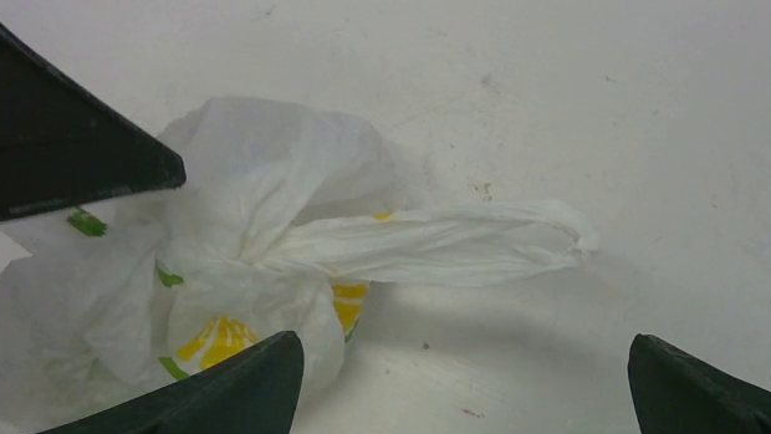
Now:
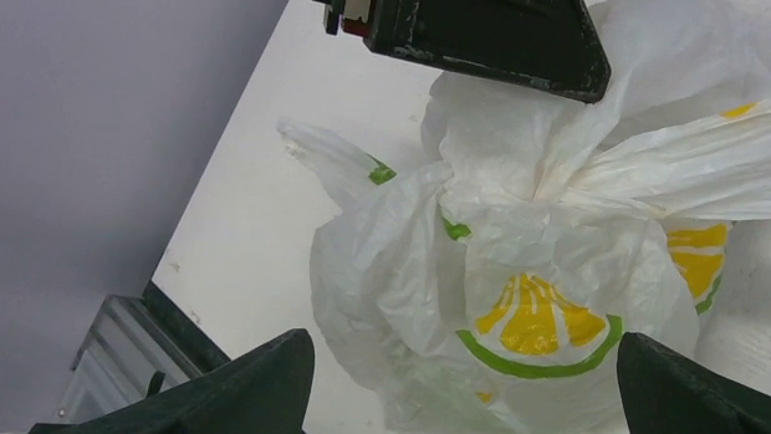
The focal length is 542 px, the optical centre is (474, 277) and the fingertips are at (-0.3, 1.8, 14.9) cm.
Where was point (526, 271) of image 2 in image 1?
[228, 316]
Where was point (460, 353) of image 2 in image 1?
[162, 377]
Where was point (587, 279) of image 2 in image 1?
[274, 322]
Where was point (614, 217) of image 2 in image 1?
[300, 275]
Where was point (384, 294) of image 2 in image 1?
[93, 329]
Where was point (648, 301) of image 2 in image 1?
[316, 338]
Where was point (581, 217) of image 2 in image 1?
[275, 277]
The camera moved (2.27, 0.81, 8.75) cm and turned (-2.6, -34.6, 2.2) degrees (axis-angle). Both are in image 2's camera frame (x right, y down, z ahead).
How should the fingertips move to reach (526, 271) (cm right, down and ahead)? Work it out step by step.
Same point in image 1: (228, 316)
Lens distortion: too large to triangulate
Depth ~ 19.4 cm
Right of the camera = (x - centre x) * depth / focal length = (526 - 474) * 19.4 / 542 = 1.9 cm
Down from the camera = (y - centre y) * depth / focal length = (271 - 277) * 19.4 / 542 = -0.2 cm
Offset = (right, down, depth) - fingertips = (1.9, -0.2, 19.4) - (-0.3, 1.8, 14.9) = (2.2, -2.0, 4.5) cm
Would the fingertips close on that exact spot? no
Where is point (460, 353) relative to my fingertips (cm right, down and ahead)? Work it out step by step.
Same point in image 1: (162, 377)
Lens distortion: too large to triangulate
Depth ~ 21.0 cm
Right of the camera = (x - centre x) * depth / focal length = (460 - 474) * 21.0 / 542 = -0.5 cm
Down from the camera = (y - centre y) * depth / focal length = (353 - 277) * 21.0 / 542 = 2.9 cm
Offset = (right, down, depth) - fingertips = (-0.5, 2.9, 21.0) - (-0.3, 1.8, 14.9) = (-0.2, 1.1, 6.1) cm
Would the fingertips close on that exact spot? no
